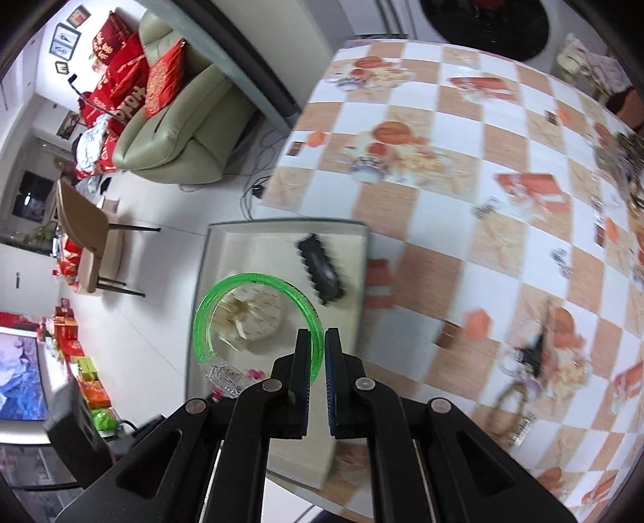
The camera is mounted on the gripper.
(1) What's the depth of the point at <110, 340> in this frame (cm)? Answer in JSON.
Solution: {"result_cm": 153.4}
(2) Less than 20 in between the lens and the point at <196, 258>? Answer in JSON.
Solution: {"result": false}
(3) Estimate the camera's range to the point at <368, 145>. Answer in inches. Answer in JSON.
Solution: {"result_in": 10.9}
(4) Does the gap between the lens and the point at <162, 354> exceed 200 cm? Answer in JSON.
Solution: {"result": false}
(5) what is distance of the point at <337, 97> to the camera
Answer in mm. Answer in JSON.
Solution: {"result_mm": 307}
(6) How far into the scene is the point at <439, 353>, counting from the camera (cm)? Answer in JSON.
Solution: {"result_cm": 21.1}
